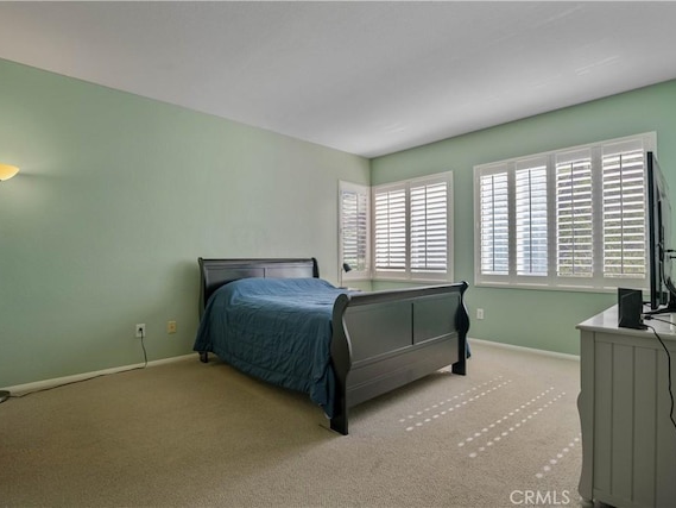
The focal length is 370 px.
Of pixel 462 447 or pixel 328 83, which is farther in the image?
pixel 328 83

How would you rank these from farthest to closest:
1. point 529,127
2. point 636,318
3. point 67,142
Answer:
point 529,127
point 67,142
point 636,318

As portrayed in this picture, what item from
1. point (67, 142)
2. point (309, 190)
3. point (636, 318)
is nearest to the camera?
point (636, 318)

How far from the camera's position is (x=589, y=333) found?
1493mm

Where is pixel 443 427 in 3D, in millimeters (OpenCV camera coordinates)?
(650, 1062, 2228)

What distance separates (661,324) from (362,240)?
4.13m

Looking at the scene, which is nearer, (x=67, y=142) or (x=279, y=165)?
(x=67, y=142)

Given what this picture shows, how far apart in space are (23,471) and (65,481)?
0.27m

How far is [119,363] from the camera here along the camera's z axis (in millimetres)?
3395

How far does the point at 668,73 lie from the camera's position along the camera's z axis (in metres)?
2.96

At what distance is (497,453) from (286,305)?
168 centimetres

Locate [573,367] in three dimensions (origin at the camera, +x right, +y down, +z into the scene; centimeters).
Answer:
(219, 105, 336)

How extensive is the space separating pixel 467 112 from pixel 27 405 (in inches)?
177

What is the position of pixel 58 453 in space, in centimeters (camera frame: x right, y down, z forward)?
(-148, 106, 199)

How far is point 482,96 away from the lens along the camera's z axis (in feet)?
11.3

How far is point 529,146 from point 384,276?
8.24 feet

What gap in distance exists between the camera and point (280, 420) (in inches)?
93.7

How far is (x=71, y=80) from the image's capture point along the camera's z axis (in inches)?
125

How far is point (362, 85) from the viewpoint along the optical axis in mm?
3247

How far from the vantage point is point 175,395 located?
2.82 m

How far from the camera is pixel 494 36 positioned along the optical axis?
2493 millimetres

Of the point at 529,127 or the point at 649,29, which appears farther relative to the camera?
the point at 529,127

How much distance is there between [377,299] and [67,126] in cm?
298
